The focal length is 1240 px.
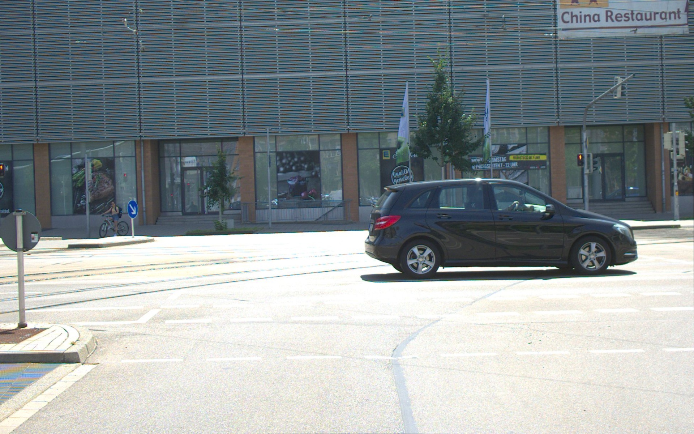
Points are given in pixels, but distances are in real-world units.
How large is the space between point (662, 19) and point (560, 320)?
2047 inches

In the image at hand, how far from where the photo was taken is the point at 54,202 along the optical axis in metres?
64.7

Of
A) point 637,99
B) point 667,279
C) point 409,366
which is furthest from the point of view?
point 637,99

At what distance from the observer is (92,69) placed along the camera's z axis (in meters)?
64.1

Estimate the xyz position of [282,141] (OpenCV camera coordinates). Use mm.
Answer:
(-3229, -3677, 64399)

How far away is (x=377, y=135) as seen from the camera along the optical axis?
211 ft

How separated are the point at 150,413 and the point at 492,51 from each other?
5633 cm

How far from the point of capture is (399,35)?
63.4 meters

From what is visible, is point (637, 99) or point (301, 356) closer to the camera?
point (301, 356)

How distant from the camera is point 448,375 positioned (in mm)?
9982

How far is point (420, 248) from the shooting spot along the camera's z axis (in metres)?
19.2

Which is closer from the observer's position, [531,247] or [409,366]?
[409,366]

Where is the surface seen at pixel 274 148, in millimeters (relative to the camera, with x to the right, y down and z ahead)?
(-3657, -3286, 64363)

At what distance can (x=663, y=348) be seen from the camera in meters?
11.5

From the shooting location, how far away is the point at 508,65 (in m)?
63.1

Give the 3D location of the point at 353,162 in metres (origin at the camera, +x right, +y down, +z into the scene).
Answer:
(0.44, -2.57, 64.12)

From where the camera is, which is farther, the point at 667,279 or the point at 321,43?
the point at 321,43

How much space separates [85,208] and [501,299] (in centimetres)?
5121

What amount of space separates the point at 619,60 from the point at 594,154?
9740 mm

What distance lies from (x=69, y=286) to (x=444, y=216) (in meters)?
6.02

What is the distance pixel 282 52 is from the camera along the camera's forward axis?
63663mm

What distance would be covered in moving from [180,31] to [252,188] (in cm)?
886

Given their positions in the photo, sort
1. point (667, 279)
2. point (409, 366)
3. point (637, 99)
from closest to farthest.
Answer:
point (409, 366), point (667, 279), point (637, 99)
